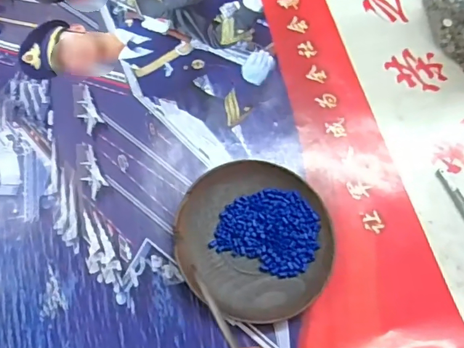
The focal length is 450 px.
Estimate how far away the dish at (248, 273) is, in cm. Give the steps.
Endpoints: (256, 159), (256, 325)
Physical size ≈ 12.4 cm
Apparent size = 325 − 159 = 166 px
Distance = focal length × physical size / apparent size = 450 × 12.4 / 166 = 33.6 cm
